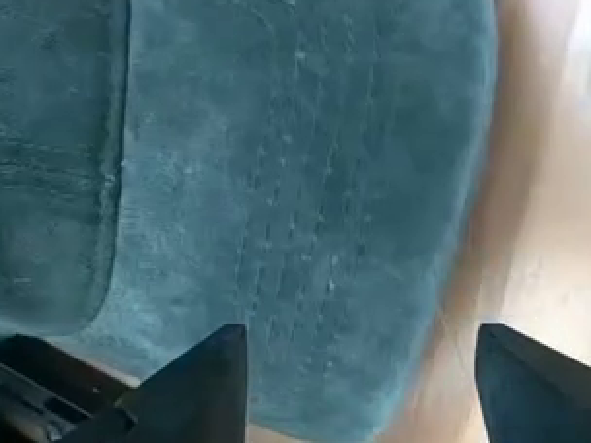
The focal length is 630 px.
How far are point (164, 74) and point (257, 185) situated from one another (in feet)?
0.11

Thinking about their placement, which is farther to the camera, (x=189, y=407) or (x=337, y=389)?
(x=337, y=389)

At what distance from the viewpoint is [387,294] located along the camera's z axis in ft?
0.49

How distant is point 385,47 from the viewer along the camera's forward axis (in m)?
0.13

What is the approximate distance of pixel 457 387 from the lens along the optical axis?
6.64 inches

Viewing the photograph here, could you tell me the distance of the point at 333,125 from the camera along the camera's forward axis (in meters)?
0.14

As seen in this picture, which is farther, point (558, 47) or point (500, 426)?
point (558, 47)

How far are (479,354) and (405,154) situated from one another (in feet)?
0.16

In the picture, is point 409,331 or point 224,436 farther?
point 409,331

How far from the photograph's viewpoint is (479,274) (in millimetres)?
157

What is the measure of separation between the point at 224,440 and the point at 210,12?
0.298 ft

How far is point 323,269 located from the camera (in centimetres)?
14.9

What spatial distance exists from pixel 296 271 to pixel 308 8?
5.9 cm

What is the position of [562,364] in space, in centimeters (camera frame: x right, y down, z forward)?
(3.7, 2.0, 8.5)

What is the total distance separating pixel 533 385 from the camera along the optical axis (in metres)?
0.08

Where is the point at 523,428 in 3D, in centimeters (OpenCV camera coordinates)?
(3.2, 2.9, 8.6)

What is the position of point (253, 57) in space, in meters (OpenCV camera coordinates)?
(-0.009, -0.036, 0.137)

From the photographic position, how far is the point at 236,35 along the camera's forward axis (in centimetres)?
13.7

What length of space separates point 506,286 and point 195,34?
0.309 feet

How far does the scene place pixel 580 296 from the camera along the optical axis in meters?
0.14
